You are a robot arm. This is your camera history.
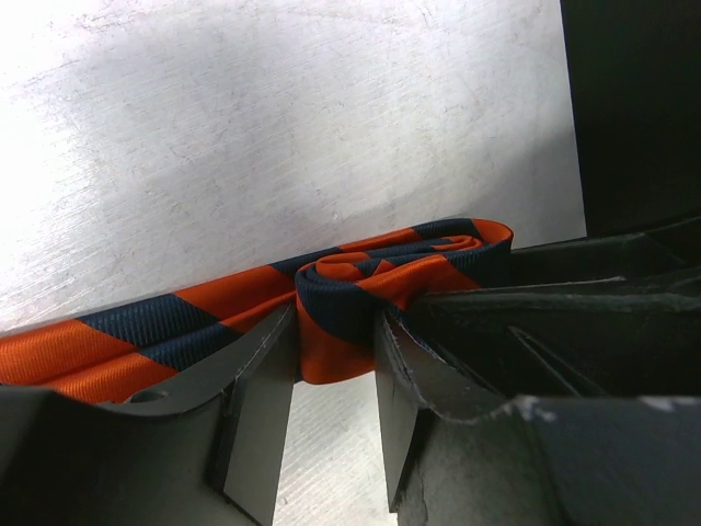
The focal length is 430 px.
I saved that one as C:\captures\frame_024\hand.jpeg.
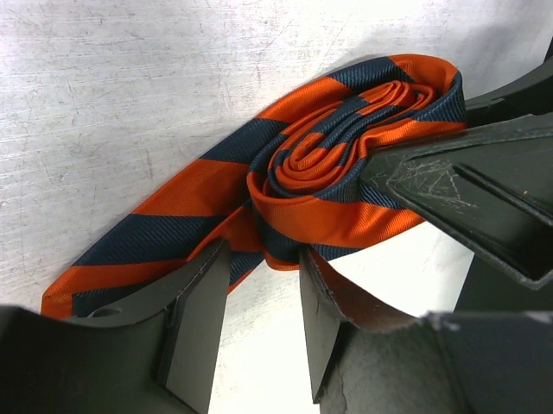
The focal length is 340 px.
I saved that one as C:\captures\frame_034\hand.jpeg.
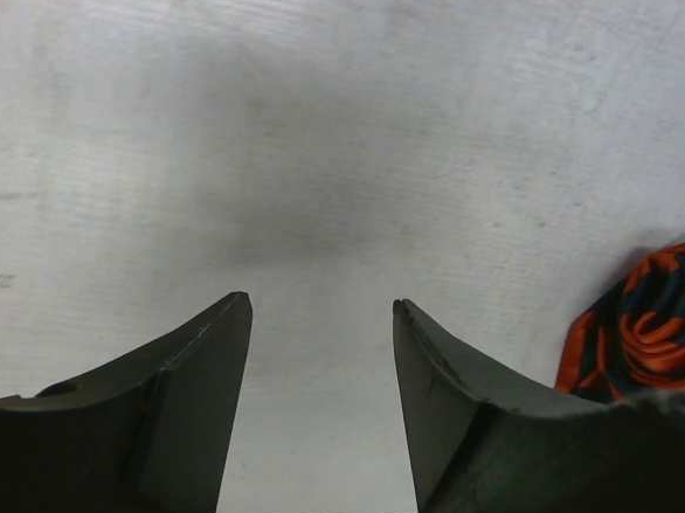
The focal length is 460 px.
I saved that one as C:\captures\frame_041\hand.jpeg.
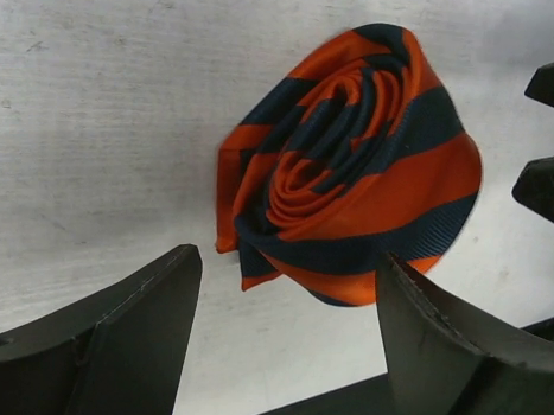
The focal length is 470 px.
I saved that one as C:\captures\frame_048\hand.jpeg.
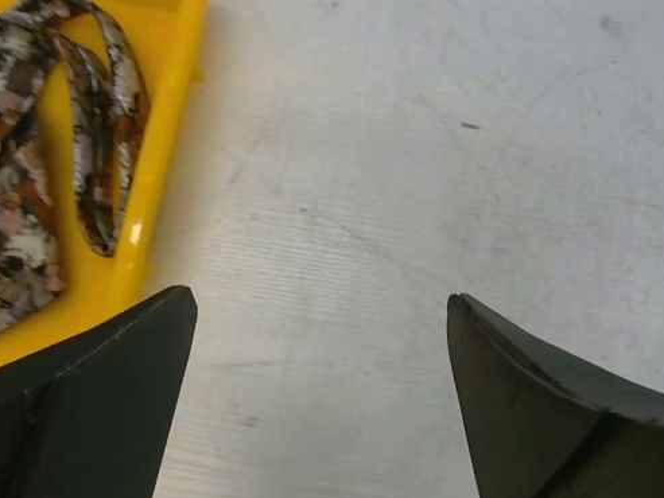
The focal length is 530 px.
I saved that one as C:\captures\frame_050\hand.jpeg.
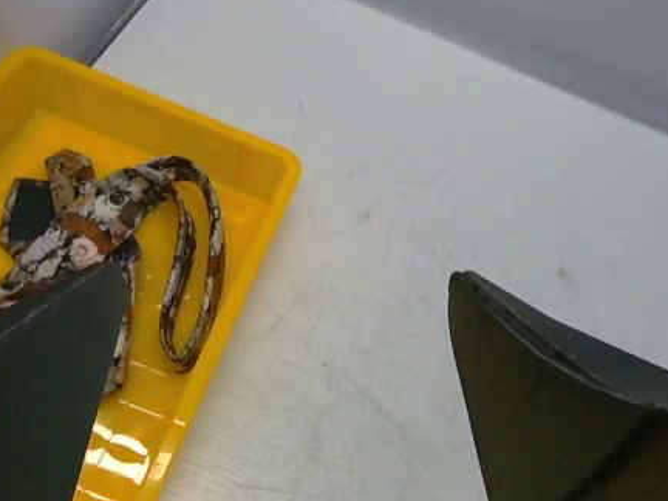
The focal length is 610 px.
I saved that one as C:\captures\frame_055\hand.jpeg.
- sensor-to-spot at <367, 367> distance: 47 centimetres
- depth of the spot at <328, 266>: 51 centimetres
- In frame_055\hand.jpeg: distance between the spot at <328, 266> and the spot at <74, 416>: 39 centimetres
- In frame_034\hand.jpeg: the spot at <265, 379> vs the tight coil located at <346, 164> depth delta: 9 centimetres
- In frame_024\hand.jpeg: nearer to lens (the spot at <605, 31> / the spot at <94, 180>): the spot at <94, 180>
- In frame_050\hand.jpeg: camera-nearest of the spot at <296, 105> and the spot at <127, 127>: the spot at <127, 127>
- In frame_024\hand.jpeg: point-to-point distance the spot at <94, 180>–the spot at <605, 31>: 19 centimetres
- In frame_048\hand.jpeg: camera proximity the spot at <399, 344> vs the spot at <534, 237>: the spot at <399, 344>
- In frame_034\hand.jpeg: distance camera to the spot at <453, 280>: 33 centimetres
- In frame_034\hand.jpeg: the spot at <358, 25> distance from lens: 15 centimetres
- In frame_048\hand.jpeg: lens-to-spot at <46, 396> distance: 6 centimetres
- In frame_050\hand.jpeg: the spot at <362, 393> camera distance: 32 centimetres
